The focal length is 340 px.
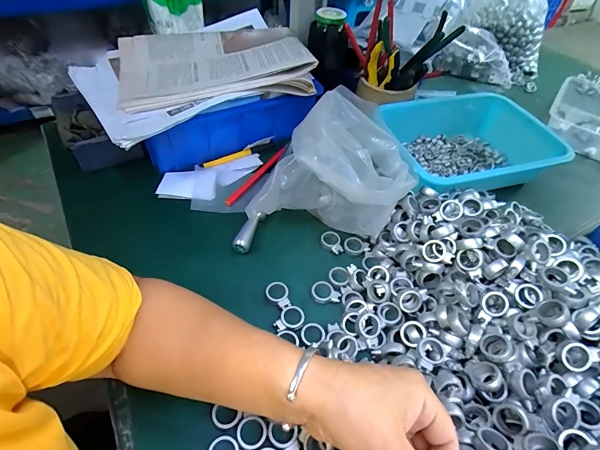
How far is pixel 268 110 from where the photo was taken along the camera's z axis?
0.533 metres

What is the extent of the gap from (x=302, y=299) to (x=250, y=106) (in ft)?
0.988

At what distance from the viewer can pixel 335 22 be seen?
1.743 ft

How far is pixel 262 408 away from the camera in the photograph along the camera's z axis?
0.824 feet

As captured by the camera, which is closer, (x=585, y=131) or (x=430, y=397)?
(x=430, y=397)

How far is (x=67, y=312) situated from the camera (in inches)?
8.38

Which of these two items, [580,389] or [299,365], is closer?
[299,365]

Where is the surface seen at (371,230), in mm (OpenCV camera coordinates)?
(93, 7, 444)

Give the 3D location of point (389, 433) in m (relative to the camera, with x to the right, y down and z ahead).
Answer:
(0.053, 0.124, 0.204)

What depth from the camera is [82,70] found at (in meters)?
0.567

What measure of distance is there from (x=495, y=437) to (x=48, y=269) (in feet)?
1.160

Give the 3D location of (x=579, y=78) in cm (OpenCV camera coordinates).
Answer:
(63.9, -33.5, 78.2)

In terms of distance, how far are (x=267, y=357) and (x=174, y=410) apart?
13.5 cm

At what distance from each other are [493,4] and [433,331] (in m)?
0.791

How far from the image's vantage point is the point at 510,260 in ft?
1.208

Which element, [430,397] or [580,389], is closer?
[430,397]

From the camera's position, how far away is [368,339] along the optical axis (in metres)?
0.353

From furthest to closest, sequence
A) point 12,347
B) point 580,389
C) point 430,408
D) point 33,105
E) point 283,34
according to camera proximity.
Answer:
1. point 33,105
2. point 283,34
3. point 580,389
4. point 430,408
5. point 12,347

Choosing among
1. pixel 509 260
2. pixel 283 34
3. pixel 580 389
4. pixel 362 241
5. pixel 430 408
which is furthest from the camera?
pixel 283 34

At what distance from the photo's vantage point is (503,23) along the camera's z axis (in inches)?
30.52

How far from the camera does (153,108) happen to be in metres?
0.478

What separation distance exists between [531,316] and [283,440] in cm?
26.6

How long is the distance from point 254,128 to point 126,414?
0.410 metres
